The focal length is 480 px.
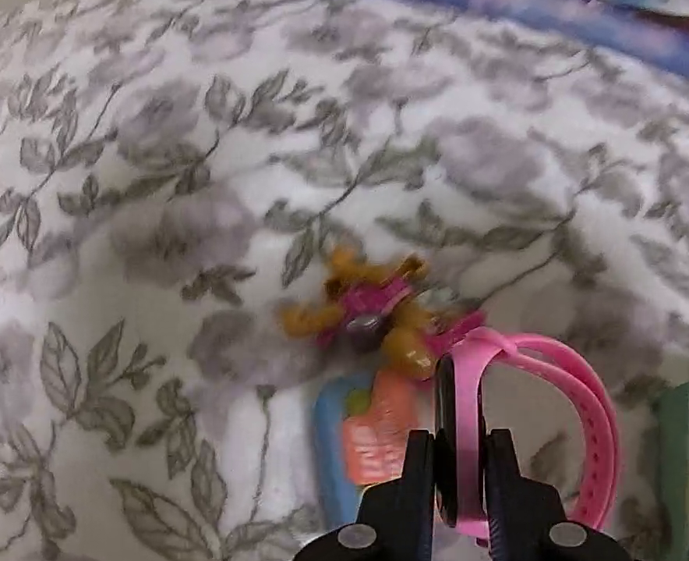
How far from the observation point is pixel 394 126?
268 mm

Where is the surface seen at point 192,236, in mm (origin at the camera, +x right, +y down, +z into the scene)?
(-80, -24, 240)

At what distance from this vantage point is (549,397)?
0.195 m

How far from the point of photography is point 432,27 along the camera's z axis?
0.317 metres

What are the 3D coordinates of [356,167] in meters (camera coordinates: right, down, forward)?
(0.005, -0.059, 0.245)

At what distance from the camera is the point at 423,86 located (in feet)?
0.933

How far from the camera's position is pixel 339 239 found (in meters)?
0.234

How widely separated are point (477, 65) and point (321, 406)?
245 millimetres

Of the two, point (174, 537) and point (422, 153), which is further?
point (422, 153)

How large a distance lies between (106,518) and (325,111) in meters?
0.246

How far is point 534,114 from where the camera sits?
27.2cm

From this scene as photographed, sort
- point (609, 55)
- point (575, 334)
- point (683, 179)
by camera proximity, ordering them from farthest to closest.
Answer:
point (609, 55) > point (683, 179) > point (575, 334)

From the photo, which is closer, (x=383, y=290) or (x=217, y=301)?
(x=383, y=290)

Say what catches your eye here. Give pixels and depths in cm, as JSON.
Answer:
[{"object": "pink watch", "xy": [468, 434], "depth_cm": 10.9}, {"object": "flowery blanket", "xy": [66, 254], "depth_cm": 22.8}]

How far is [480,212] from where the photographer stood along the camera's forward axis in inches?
9.47

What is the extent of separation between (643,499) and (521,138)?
20.9 centimetres

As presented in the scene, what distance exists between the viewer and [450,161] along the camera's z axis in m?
0.246

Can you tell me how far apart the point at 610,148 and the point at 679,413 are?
0.573 ft
